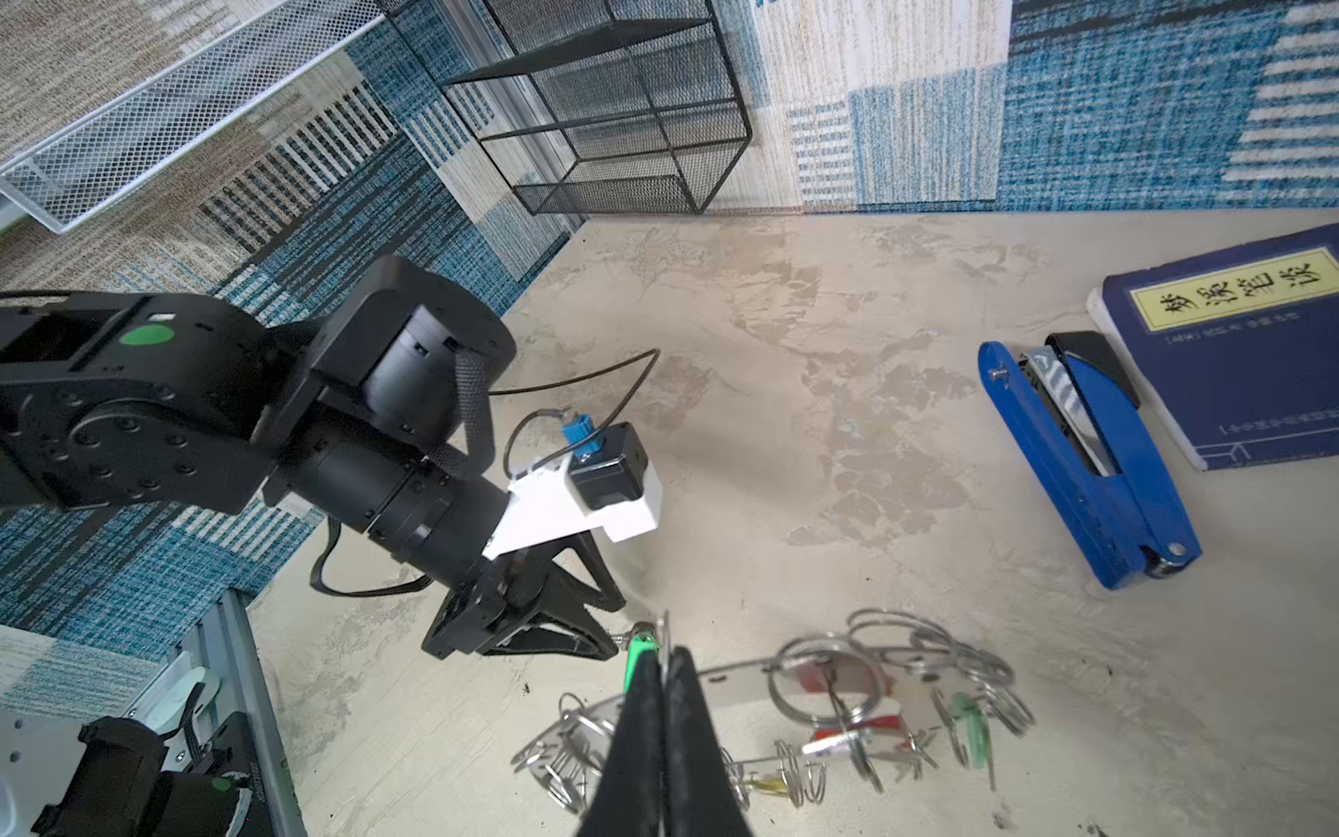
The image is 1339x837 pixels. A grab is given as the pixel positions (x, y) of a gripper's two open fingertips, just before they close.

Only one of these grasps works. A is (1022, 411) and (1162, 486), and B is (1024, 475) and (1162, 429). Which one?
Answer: B

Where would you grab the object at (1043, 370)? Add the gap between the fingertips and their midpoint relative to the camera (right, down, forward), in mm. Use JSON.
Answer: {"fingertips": [[1015, 462], [1161, 426]], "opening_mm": 74, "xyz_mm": [252, 18, 280]}

